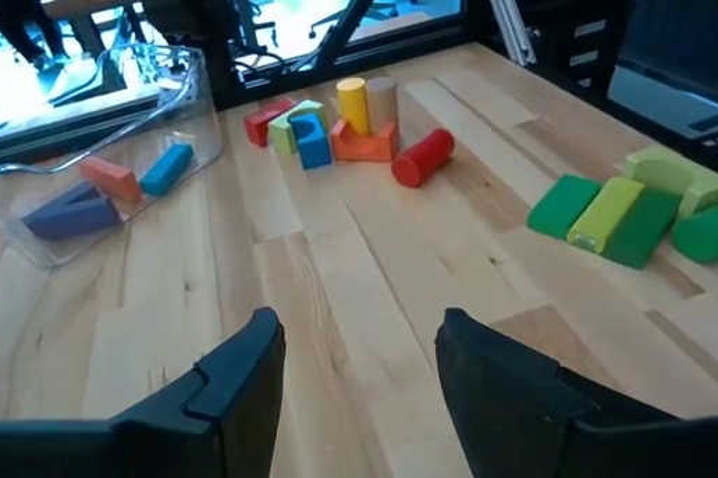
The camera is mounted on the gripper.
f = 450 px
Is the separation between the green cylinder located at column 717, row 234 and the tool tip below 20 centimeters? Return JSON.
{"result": false}
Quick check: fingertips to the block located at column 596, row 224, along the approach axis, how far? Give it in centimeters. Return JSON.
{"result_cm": 20.4}
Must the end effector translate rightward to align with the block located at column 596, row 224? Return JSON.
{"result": true}
